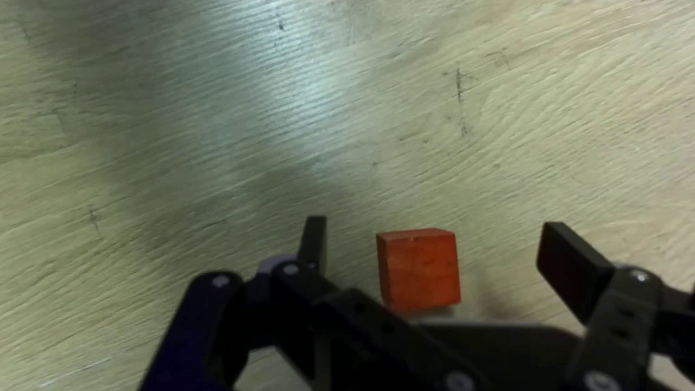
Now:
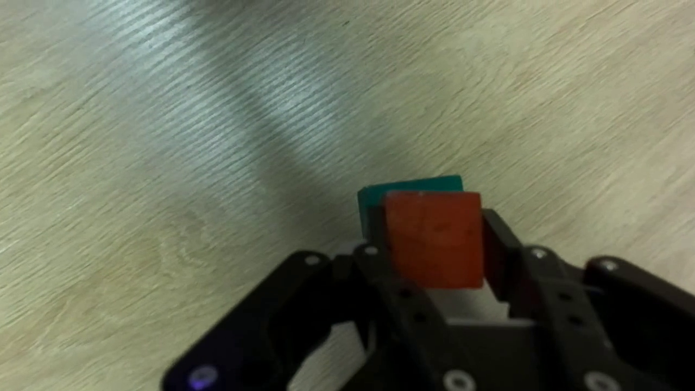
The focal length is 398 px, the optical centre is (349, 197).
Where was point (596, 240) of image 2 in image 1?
out of view
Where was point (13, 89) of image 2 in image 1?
out of view
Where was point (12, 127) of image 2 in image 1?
out of view
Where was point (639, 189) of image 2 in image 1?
out of view
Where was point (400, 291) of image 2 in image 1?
on the gripper
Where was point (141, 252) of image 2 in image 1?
out of view
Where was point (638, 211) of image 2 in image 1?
out of view
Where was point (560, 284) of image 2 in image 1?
on the gripper
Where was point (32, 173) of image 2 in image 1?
out of view
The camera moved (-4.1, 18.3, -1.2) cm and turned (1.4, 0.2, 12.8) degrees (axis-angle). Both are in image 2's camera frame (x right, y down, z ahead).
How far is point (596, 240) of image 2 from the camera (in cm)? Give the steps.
Match in image 1: out of view, so can't triangulate
Depth by eye ≈ 26.6 cm
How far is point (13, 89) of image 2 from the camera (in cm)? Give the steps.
Match in image 1: out of view, so can't triangulate
Depth by eye ≈ 24.4 cm
